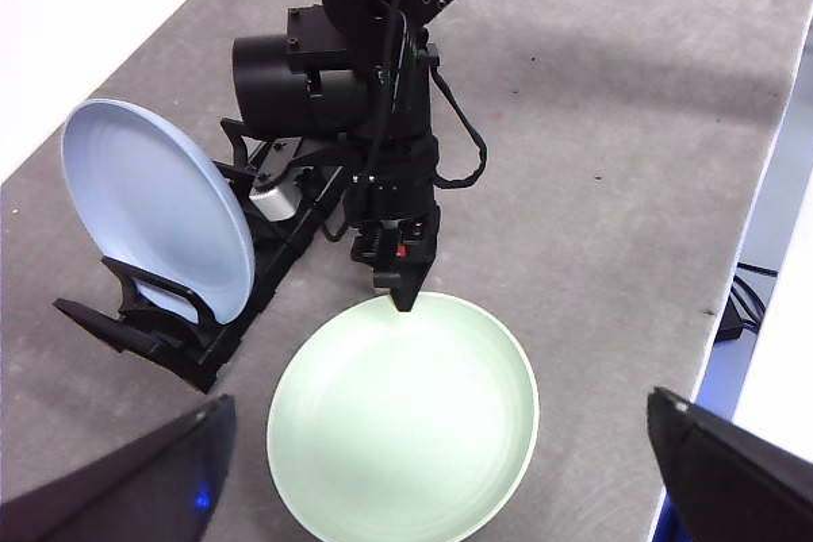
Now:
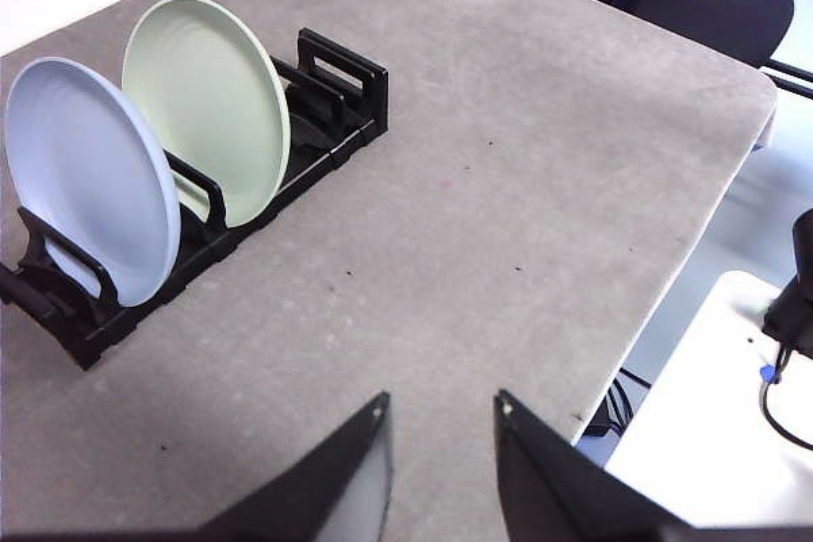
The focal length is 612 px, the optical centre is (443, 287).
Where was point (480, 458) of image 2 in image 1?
[613, 381]
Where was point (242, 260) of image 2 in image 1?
[319, 250]
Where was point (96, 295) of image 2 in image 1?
[195, 320]
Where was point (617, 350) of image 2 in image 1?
[733, 230]
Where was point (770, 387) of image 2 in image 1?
out of view
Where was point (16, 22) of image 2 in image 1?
[55, 93]
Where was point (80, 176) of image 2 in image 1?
[147, 212]
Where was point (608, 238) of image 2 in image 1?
[689, 116]
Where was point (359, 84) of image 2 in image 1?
hidden
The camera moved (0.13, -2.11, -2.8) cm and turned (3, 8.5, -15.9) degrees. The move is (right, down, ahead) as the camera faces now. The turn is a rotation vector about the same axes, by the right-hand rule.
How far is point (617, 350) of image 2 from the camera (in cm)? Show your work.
Match in image 1: (733, 230)
Lens distortion: small
Without the rotation = (733, 230) rotated by (-3, -8.5, 15.9) degrees = (629, 329)
Shift in y = 329 − 350 = -21 px
Pixels from centre = 329 − 287 = 42 px
Depth = (focal length × move down − pixels from centre × move ahead) ÷ shift = (612 × (-2.11) − 42 × (-2.8)) ÷ (-21) = (-1291.32 − (-117.6)) ÷ (-21) = -1173.72 ÷ (-21) = 55.9 cm
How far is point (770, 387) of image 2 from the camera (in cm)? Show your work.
Match in image 1: out of view, so can't triangulate
Depth by eye ≈ 54.4 cm
